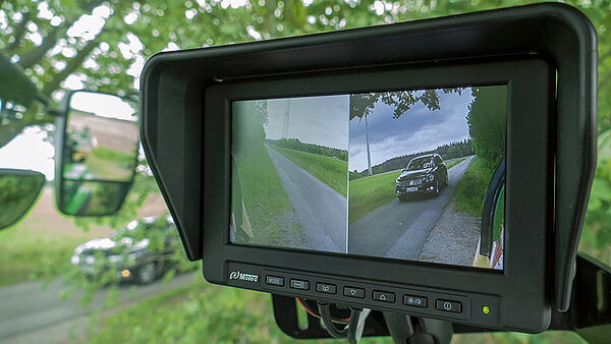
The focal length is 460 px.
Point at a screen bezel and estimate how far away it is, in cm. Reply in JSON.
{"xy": [409, 273], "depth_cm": 24.6}
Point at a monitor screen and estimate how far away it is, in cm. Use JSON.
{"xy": [372, 174], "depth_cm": 25.2}
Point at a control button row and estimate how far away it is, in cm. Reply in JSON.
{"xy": [360, 293], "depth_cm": 25.6}
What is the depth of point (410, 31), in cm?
21.8
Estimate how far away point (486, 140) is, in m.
0.231
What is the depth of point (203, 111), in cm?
29.8
